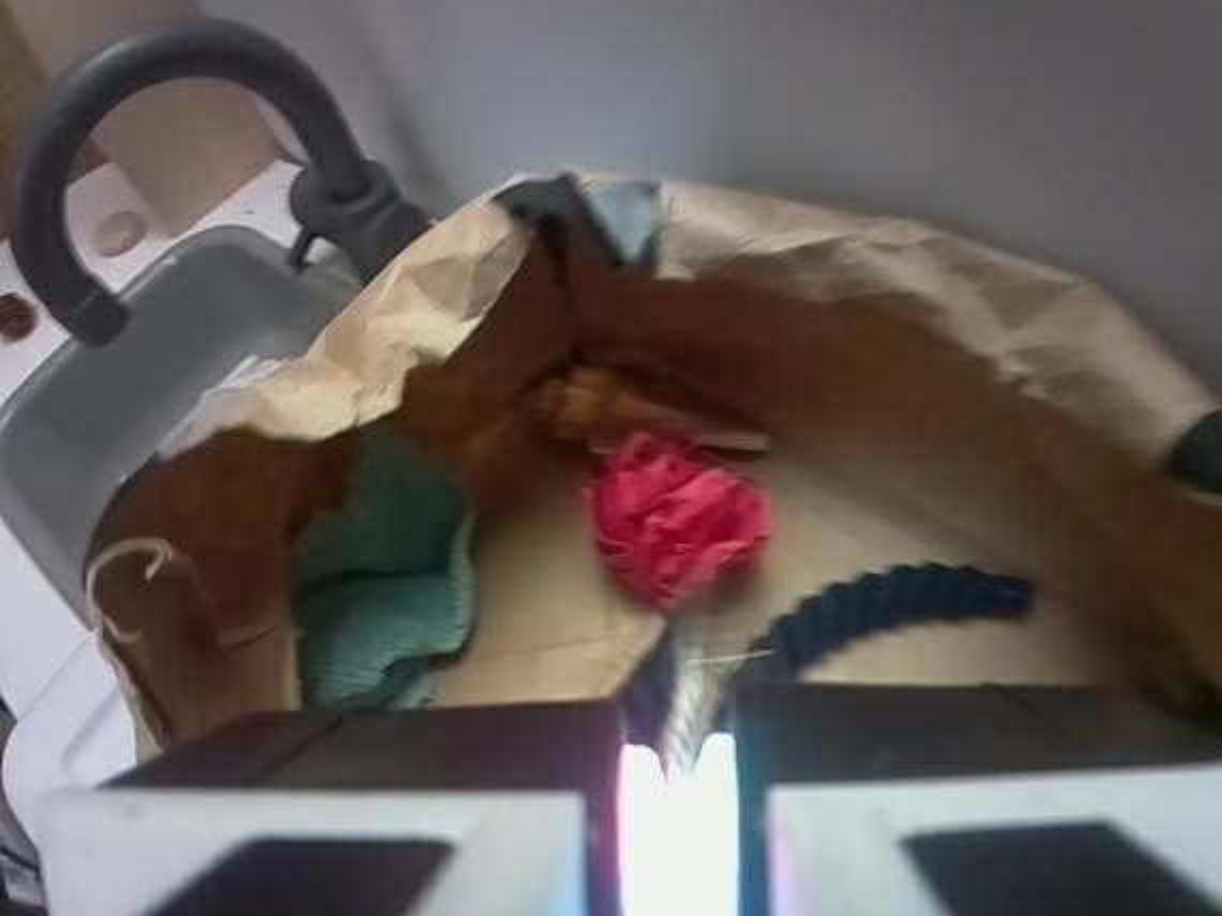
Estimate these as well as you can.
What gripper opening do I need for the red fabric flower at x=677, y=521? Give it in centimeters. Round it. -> I'd say 4 centimeters.
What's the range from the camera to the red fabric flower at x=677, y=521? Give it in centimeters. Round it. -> The red fabric flower at x=677, y=521 sits about 20 centimeters away.
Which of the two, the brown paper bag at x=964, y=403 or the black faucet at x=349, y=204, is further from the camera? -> The black faucet lies farther out.
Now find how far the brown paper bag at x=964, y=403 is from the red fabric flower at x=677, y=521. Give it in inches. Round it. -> Around 4 inches, point to point.
